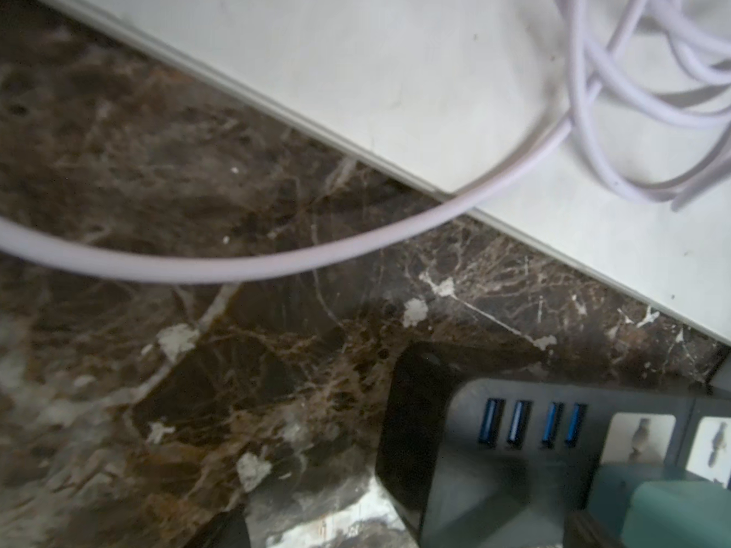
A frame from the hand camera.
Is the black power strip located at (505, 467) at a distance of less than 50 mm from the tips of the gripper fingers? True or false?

True.

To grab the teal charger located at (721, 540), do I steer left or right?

Right.

